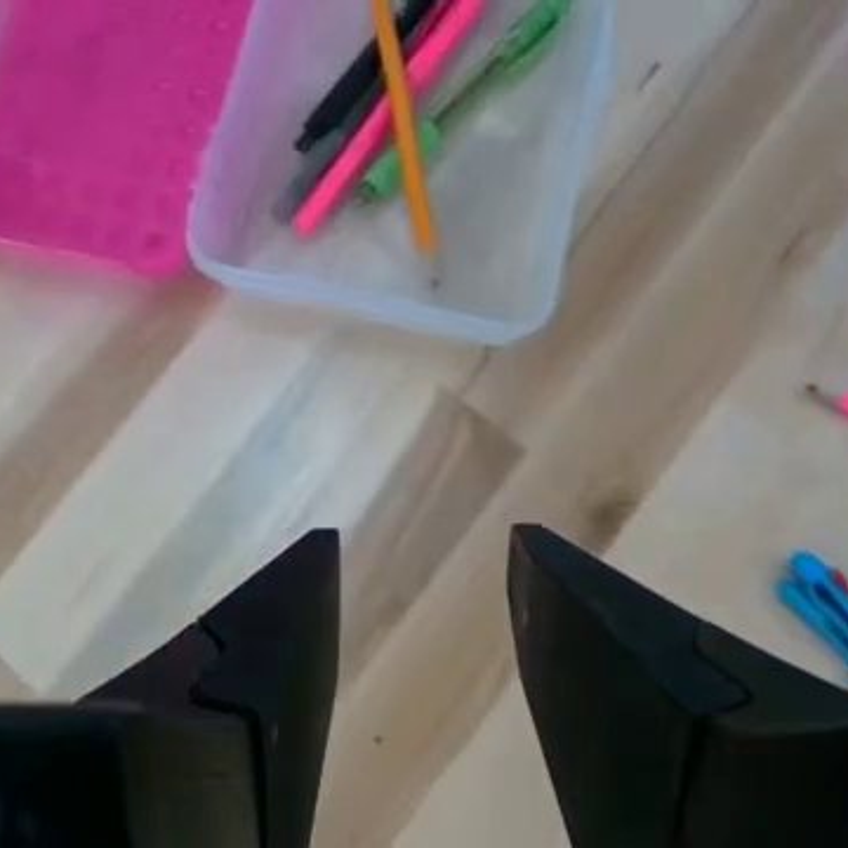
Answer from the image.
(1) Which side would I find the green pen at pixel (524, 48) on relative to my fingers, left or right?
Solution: Right
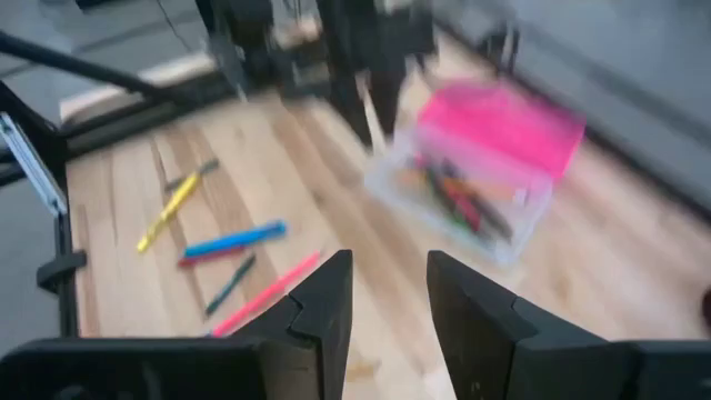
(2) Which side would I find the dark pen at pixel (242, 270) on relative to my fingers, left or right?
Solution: Left
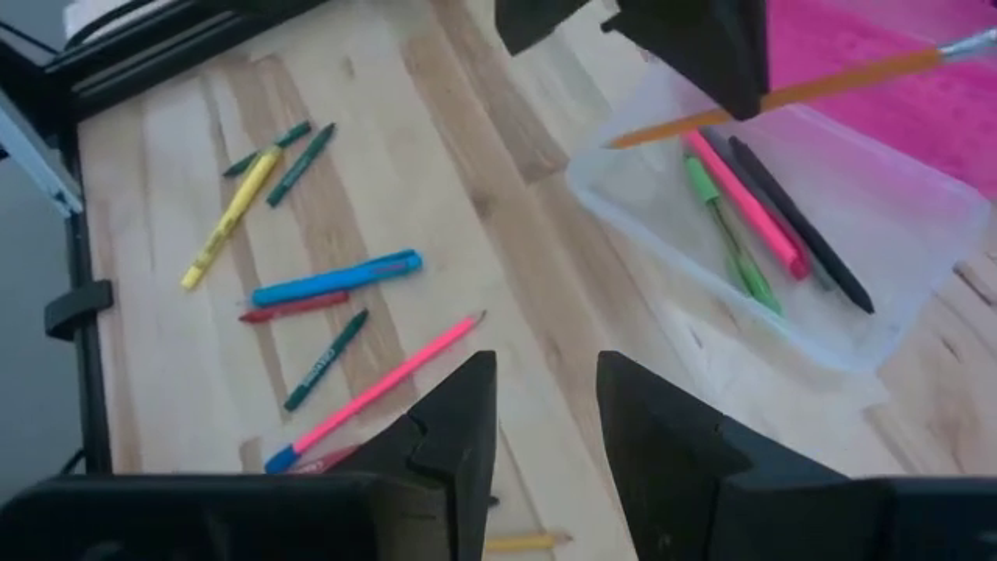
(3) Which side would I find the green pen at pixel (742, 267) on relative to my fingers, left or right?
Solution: Right
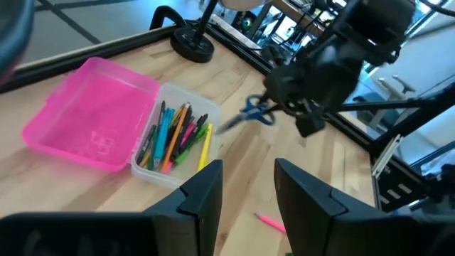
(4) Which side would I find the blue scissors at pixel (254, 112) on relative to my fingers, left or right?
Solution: Right
